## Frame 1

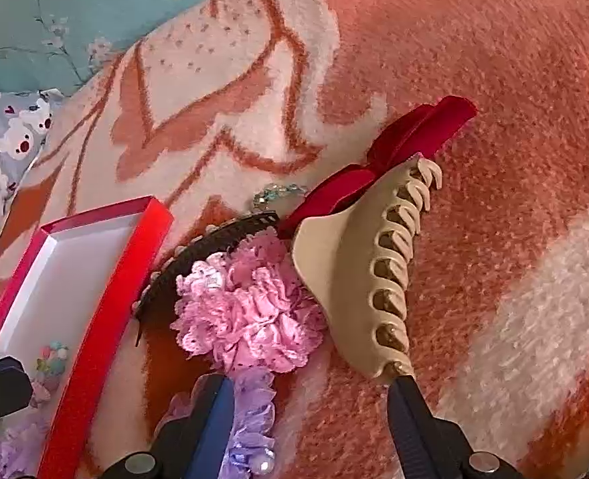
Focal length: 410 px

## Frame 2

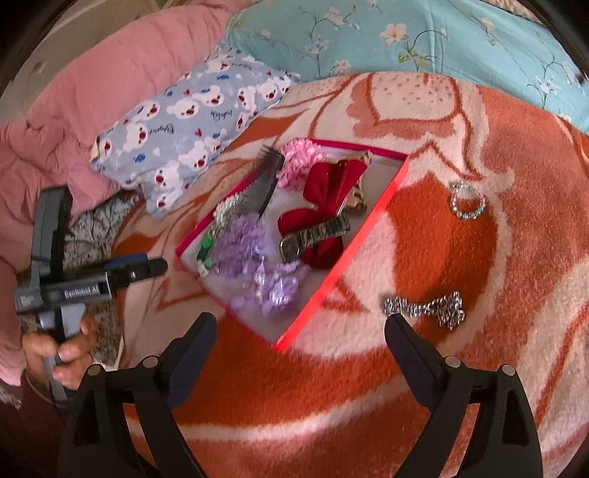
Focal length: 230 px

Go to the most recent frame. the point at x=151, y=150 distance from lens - 37.9 cm
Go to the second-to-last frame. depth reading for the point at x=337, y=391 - 17.2 cm
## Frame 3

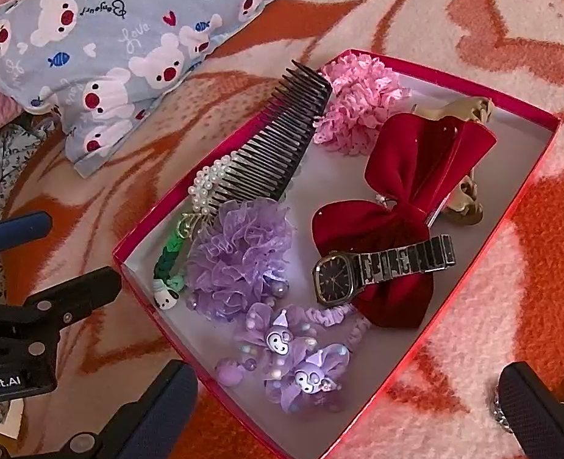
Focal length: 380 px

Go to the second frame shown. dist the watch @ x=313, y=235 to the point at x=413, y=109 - 35.9 cm
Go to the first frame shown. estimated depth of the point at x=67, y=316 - 31.8 cm
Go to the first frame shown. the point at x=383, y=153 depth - 22.8 cm
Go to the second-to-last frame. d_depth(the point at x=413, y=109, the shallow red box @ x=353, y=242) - 13.0 cm
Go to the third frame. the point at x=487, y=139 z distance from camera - 18.2 cm
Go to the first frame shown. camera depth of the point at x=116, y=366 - 25.8 cm
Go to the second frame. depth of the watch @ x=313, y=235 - 22.3 cm
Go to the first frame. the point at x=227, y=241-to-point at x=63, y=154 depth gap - 26.8 cm
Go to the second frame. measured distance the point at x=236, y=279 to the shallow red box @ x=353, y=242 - 13.6 cm
